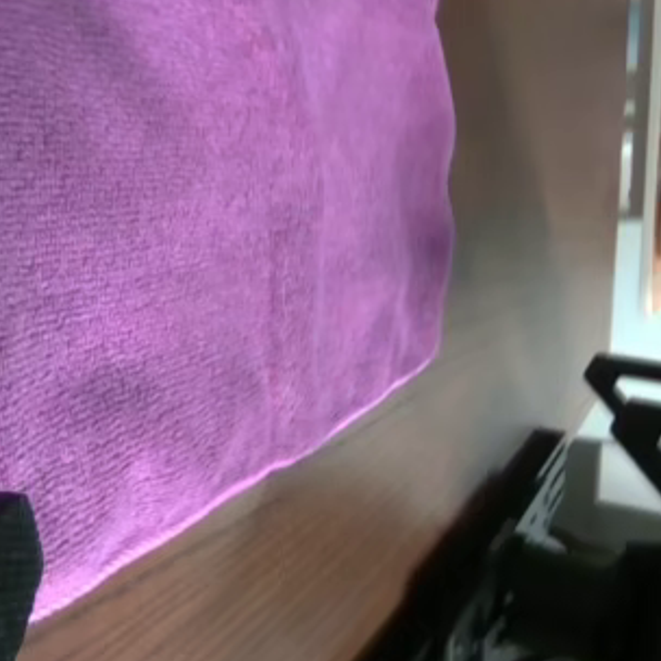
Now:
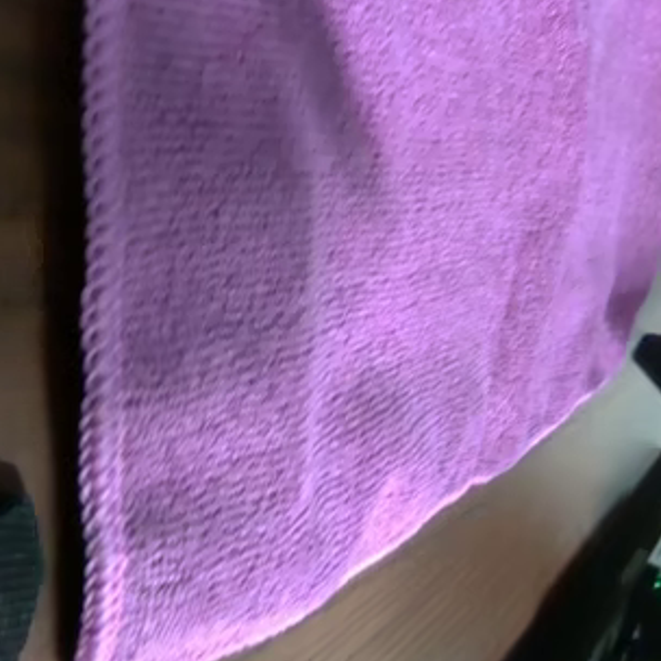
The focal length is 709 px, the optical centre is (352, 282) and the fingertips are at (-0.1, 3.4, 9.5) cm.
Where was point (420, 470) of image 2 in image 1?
[178, 454]
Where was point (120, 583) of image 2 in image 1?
out of view
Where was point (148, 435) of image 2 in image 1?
out of view
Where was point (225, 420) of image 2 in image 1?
out of view
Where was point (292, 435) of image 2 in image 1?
out of view
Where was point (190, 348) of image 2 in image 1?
out of view
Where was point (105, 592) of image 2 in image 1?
out of view
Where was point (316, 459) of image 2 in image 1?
[38, 448]
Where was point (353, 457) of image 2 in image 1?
[85, 444]
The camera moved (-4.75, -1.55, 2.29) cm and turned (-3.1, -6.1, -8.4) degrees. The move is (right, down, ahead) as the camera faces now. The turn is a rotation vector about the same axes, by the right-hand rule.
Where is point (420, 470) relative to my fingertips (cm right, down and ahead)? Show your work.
In image 1: (178, 454)
Lens distortion: small
Without the rotation = (178, 454) rotated by (3.1, 6.1, 8.4) degrees = (238, 390)
Disparity in x = 238 − 420 = -182 px
Pixels from centre = 238 − 352 = -114 px
Depth = (focal length × move right − pixels from centre × move ahead) / disparity = (709 × (-4.75) − (-114) × 2.29) / (-182) = (-3367.75 − (-261.06)) / (-182) = -3106.69 / (-182) = 17.1 cm
Right of the camera = (x − centre x) × depth / focal length = (420 − 352) × 17.1 / 709 = 1.6 cm
Down from the camera = (y − centre y) × depth / focal length = (470 − 282) × 17.1 / 709 = 4.5 cm
Offset = (right, down, depth) − fingertips = (1.6, 4.5, 17.1) − (-0.1, 3.4, 9.5) = (1.7, 1.1, 7.6) cm
Between the fingers? no
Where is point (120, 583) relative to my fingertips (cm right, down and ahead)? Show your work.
In image 1: out of view, so can't triangulate
Estimated depth ≈ 9.6 cm
Right of the camera = (x − centre x) × depth / focal length = (120 − 352) × 9.6 / 709 = -3.1 cm
Down from the camera = (y − centre y) × depth / focal length = (583 − 282) × 9.6 / 709 = 4.1 cm
Offset = (right, down, depth) − fingertips = (-3.1, 4.1, 9.6) − (-0.1, 3.4, 9.5) = (-3.0, 0.7, 0.1) cm
Between the fingers? maybe
